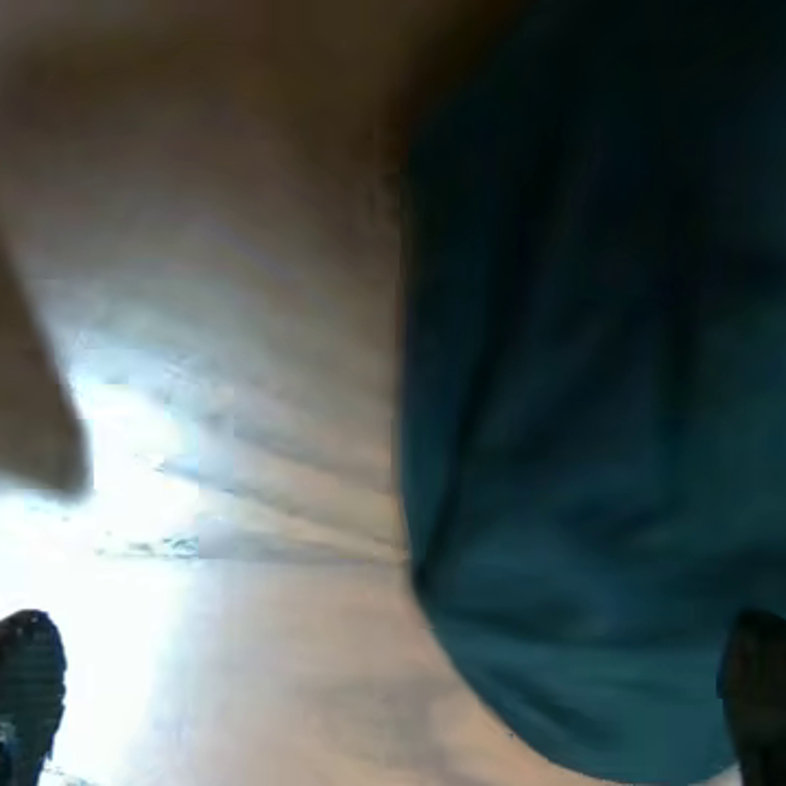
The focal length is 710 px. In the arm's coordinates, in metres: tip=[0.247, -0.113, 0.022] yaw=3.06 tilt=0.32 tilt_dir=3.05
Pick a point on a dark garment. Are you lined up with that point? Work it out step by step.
Dark garment: pixel (739, 374)
Going straight down, the gripper lands at: (312, 501)
Error right in the picture ≈ 0.084 m
Error up in the picture ≈ 0.016 m
Picture right, in the arm's axes = (cos(yaw), sin(yaw)) = (cos(3.06), sin(3.06)) = (-0.997, 0.082)
Picture up, in the arm's axes = (-sin(yaw), cos(yaw)) = (-0.082, -0.997)
Move = error right · picture right + error up · picture up = 0.084 · (-0.997, 0.082) + 0.016 · (-0.082, -0.997) = (-0.085, -0.009) m
New position = tip + move = (0.247, -0.113) + (-0.085, -0.009) = (0.162, -0.122) m
Length of the move = √((-0.085)² + (-0.009)²) = 0.085 m
Lined up (within 0.02 m)? 0.085 ≥ 0.02, so no
